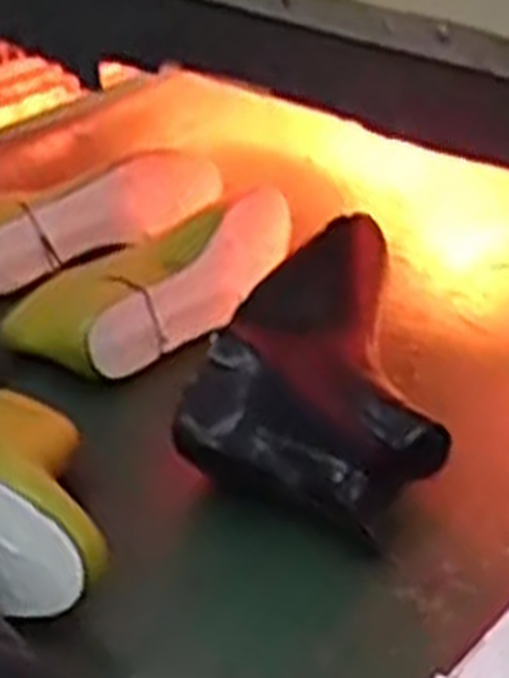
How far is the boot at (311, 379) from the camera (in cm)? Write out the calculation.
Edge pixels: (380, 227), (187, 461)
Real size ≈ 19.6 cm
Size in the image = √((380 − 187)² + (461 − 227)²) = 303 px
Focal length ≈ 1270 px
Distance = focal length × real size ÷ size in the image = 1270 × 19.6 ÷ 303 = 82.2 cm
